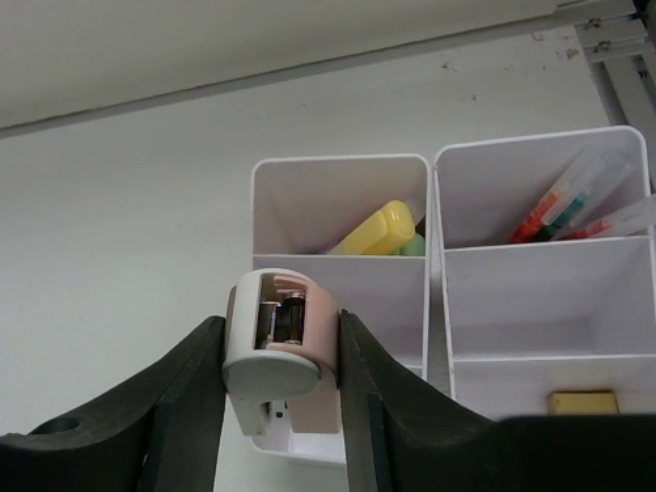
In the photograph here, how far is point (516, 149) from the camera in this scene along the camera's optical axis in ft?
0.852

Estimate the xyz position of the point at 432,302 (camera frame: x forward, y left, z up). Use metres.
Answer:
(0.275, -0.055, -0.030)

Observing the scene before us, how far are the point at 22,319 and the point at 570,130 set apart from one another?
0.478 m

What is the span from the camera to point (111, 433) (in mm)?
66

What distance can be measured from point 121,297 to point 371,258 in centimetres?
25.3

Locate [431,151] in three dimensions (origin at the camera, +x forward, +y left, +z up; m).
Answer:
(0.427, -0.083, 0.077)

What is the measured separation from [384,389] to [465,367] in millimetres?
189

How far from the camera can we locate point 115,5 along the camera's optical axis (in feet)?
1.482

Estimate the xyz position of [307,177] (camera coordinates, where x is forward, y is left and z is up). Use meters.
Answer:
(0.285, 0.012, 0.038)

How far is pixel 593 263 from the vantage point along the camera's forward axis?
0.873 feet

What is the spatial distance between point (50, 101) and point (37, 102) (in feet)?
0.051

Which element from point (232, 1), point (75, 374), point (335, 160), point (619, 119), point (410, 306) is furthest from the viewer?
point (232, 1)

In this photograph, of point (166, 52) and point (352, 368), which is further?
point (166, 52)

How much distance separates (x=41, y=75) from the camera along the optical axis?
51.7 centimetres

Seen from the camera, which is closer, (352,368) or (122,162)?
(352,368)

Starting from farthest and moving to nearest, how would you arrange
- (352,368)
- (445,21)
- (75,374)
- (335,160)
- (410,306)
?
(445,21) → (75,374) → (410,306) → (335,160) → (352,368)

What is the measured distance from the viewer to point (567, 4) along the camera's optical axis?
478mm

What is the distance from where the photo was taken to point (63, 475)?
0.045m

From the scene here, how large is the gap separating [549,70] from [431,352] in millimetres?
291

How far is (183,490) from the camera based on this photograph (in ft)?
0.285

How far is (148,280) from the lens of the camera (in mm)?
424

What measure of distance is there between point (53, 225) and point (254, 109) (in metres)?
0.220
